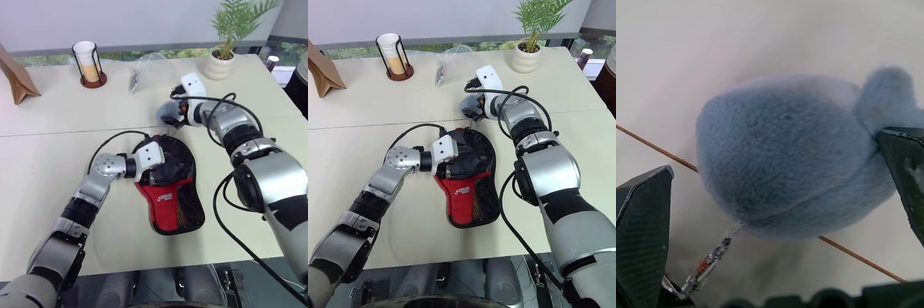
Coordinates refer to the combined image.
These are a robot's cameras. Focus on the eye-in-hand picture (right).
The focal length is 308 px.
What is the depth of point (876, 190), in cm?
9.9
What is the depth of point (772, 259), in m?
0.150
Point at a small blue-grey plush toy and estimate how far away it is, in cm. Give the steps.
Pixel: (795, 155)
Edge pixels: (823, 75), (836, 229)
Size in pixels = sqrt((836 - 823)^2 + (229 - 75)^2) = 155 px
True size: about 5.3 cm
Distance from the camera = focal length * true size / size in pixels = 308 * 5.3 / 155 = 10.5 cm
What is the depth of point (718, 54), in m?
0.212
